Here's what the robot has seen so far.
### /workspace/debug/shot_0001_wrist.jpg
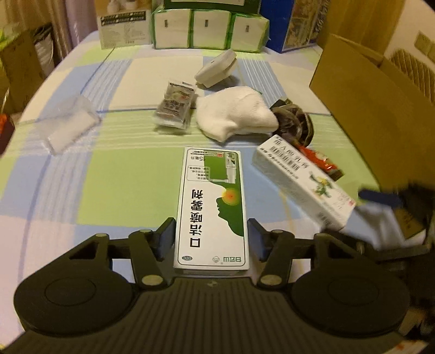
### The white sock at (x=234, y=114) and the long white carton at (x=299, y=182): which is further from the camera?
white sock

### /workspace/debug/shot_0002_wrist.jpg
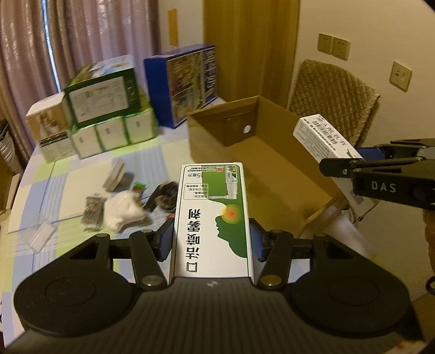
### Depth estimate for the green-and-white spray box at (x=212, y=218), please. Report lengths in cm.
14.3

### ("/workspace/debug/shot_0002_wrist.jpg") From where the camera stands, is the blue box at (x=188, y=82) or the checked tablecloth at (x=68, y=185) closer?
checked tablecloth

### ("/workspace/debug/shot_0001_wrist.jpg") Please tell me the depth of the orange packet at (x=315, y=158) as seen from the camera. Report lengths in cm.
20.6

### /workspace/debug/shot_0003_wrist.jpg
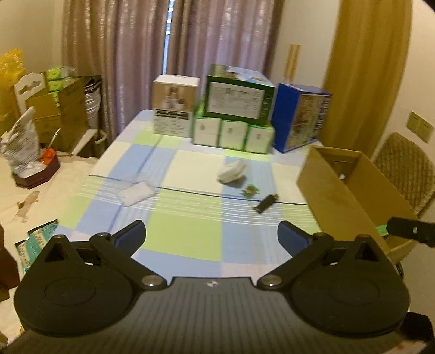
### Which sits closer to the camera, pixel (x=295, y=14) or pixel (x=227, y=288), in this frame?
pixel (x=227, y=288)

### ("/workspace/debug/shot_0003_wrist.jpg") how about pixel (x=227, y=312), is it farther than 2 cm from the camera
Yep.

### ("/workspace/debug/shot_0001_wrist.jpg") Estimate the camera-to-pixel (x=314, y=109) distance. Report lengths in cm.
31.6

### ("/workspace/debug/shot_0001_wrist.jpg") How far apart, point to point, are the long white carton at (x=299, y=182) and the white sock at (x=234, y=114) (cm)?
10.5

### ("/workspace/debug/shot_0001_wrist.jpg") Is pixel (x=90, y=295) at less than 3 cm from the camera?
Nope.

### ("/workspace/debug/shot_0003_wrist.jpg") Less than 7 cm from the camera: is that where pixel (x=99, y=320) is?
Yep.

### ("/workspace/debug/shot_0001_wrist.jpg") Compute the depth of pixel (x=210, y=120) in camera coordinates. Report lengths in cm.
24.0

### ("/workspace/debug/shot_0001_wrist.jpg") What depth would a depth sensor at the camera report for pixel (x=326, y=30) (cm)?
53.8

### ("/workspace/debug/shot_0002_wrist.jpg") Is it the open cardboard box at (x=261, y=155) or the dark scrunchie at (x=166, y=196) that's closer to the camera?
dark scrunchie

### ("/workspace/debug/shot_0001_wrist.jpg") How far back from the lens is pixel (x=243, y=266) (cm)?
12.2

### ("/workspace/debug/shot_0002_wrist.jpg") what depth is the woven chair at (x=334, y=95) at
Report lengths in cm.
69.3

